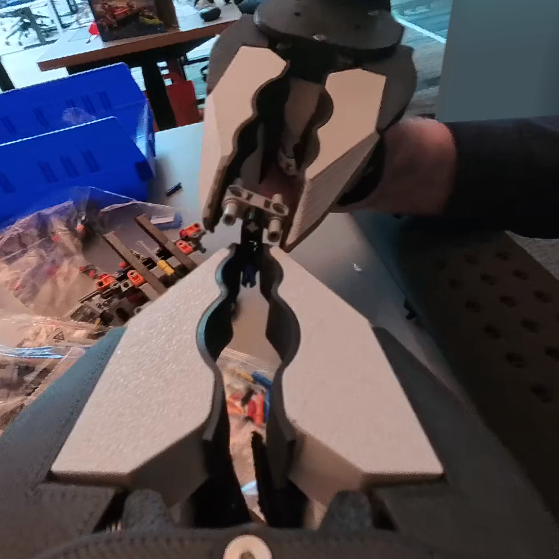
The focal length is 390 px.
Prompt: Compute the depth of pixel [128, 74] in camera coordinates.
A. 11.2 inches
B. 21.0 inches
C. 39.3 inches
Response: B

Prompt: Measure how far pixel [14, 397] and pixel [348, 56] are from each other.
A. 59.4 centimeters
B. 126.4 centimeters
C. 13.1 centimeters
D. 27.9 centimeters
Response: D

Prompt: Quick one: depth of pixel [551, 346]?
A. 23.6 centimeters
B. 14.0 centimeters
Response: A

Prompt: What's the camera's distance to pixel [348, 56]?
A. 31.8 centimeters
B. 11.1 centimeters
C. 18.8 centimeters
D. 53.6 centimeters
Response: C

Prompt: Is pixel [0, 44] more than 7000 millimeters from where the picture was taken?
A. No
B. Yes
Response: A

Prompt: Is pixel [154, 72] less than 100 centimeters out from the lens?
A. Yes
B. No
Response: B

